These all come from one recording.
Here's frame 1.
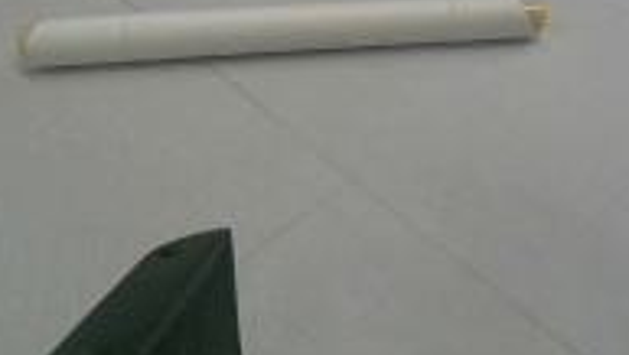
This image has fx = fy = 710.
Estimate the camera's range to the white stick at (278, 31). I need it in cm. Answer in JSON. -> {"answer_cm": 20.7}
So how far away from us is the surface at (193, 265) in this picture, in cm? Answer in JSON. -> {"answer_cm": 8.8}
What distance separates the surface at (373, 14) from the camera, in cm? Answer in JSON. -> {"answer_cm": 20.7}
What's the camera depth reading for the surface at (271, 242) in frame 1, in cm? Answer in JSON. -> {"answer_cm": 16.7}
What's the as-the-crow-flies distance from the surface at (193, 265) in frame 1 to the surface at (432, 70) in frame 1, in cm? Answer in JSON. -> {"answer_cm": 13.3}
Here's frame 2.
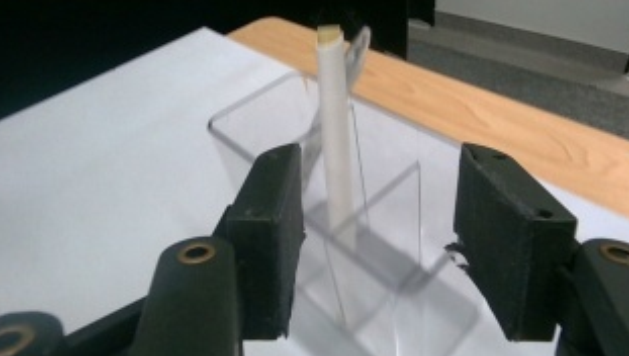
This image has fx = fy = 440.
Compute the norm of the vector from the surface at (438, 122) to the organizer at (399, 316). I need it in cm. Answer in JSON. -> {"answer_cm": 25.0}
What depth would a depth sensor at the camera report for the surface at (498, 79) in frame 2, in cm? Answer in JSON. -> {"answer_cm": 146.6}
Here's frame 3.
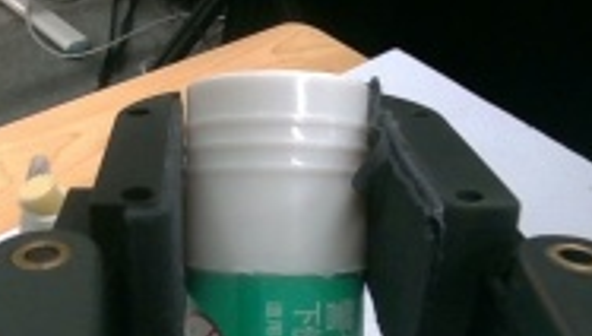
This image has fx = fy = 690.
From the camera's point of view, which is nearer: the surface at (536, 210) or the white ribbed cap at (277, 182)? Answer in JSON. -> {"answer": "white ribbed cap at (277, 182)"}
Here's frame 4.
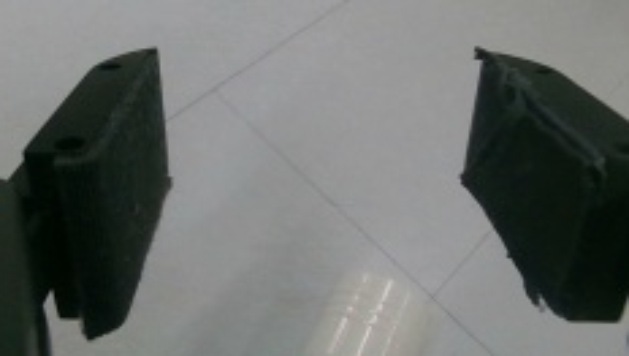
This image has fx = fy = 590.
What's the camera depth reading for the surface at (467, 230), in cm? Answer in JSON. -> {"answer_cm": 18.0}
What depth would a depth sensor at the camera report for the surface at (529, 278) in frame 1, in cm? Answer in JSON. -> {"answer_cm": 15.5}
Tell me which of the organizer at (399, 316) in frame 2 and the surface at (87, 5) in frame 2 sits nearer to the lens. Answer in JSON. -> {"answer": "organizer at (399, 316) in frame 2"}
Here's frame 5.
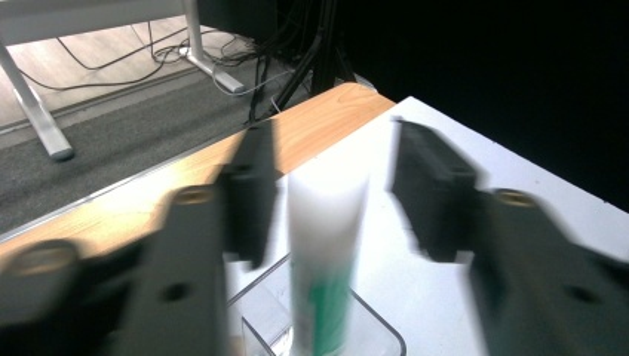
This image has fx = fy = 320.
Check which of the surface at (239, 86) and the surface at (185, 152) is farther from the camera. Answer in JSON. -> {"answer": "surface at (239, 86)"}
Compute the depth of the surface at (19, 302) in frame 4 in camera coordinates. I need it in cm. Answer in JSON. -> {"answer_cm": 6.0}
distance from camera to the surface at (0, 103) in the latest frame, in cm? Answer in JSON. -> {"answer_cm": 125.0}
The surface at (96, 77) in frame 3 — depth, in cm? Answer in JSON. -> {"answer_cm": 157.9}
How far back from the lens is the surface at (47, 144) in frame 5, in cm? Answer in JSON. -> {"answer_cm": 110.2}
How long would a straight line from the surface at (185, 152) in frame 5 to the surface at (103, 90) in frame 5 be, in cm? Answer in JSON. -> {"answer_cm": 54.5}
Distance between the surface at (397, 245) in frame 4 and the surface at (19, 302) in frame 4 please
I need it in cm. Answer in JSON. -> {"answer_cm": 12.6}
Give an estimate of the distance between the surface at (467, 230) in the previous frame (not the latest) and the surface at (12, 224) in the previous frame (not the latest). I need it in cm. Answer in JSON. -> {"answer_cm": 13.8}
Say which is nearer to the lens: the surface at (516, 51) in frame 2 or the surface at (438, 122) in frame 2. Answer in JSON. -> {"answer": "surface at (438, 122) in frame 2"}
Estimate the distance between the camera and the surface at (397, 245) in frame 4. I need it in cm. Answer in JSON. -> {"answer_cm": 17.4}
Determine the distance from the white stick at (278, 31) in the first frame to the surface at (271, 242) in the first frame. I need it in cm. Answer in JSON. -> {"answer_cm": 6.9}
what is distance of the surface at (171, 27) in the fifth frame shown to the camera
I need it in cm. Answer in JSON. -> {"answer_cm": 185.9}
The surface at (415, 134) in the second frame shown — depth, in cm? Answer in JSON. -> {"answer_cm": 19.9}
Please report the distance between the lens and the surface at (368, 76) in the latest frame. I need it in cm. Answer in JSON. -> {"answer_cm": 123.8}
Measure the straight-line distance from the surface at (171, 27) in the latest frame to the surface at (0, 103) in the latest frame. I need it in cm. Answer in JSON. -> {"answer_cm": 93.0}
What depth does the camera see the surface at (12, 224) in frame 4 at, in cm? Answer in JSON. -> {"answer_cm": 7.0}
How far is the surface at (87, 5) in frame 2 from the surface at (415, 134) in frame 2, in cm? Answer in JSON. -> {"answer_cm": 74.0}
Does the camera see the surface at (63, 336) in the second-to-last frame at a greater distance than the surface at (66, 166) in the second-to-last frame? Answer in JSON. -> {"answer": true}
